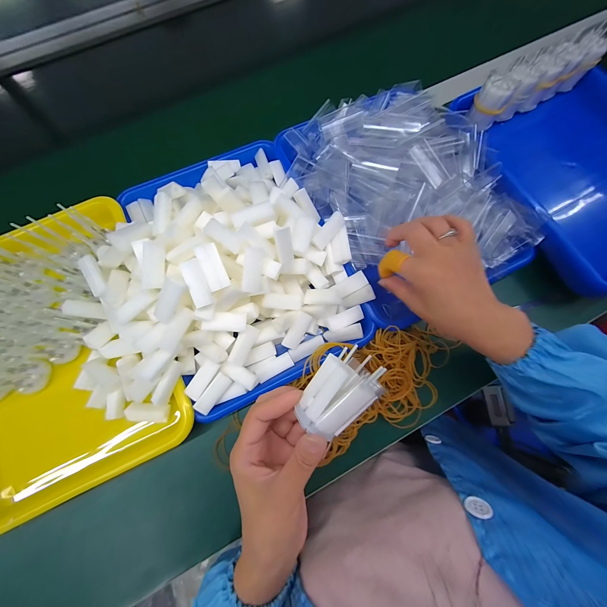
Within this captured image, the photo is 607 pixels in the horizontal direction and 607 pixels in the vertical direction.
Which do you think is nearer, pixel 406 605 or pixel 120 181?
pixel 406 605

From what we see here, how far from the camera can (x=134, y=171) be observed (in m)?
1.396

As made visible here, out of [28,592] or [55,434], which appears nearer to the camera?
[28,592]

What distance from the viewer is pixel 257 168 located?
0.388m

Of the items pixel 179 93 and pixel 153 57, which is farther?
pixel 179 93

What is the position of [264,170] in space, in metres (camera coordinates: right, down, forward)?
(-0.056, -0.193, 0.381)

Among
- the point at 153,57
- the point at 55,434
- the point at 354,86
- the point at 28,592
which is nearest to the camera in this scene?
the point at 28,592

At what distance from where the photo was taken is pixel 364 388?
19.1 centimetres

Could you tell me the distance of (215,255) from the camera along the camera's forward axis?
0.253 m

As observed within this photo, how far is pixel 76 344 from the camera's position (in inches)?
12.45

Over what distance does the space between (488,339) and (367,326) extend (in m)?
0.122

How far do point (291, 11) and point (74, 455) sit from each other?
2.175m

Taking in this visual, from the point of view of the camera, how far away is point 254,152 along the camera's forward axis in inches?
15.42

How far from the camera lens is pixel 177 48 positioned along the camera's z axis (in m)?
1.277

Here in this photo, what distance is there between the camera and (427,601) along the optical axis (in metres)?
0.179

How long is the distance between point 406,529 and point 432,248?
24.8 centimetres

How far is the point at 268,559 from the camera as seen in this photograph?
187 mm

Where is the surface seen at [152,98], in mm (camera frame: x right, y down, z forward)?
(-750, -1018, 1302)

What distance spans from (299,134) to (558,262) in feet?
1.275

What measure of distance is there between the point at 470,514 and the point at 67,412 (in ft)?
1.678

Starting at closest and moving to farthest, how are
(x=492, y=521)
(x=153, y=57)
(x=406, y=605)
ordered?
(x=406, y=605), (x=492, y=521), (x=153, y=57)

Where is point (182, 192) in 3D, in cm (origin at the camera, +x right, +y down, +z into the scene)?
(-14.0, -12.8, 30.3)

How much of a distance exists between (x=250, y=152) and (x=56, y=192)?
1288 mm
